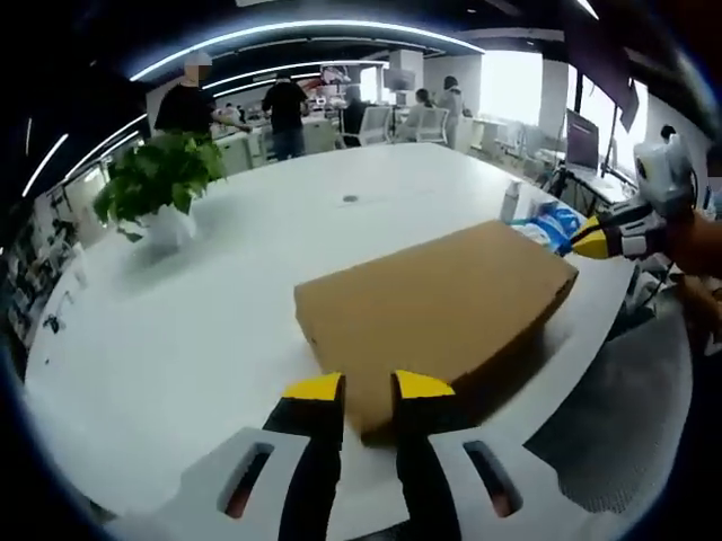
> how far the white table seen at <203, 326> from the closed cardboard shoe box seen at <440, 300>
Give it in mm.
Estimated: 334 mm.
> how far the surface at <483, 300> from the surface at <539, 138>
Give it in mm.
Estimated: 4667 mm.
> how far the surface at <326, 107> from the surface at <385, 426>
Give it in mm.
Estimated: 3839 mm.
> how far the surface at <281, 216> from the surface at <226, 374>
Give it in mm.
Estimated: 395 mm.
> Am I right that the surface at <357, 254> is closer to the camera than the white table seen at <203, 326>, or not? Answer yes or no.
no
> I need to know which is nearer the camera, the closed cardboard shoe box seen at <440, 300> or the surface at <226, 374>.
The closed cardboard shoe box seen at <440, 300> is closest.
